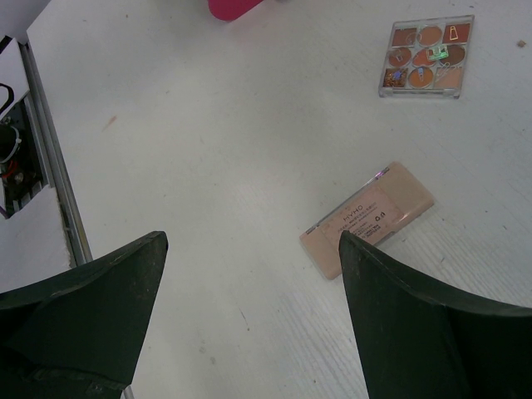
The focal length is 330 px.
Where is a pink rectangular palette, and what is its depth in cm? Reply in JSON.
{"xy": [368, 217], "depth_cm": 26.7}
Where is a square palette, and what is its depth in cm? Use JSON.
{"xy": [424, 56], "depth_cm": 28.3}
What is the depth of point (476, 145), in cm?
25.3
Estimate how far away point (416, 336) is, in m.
0.076
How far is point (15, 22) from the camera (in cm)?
68.3
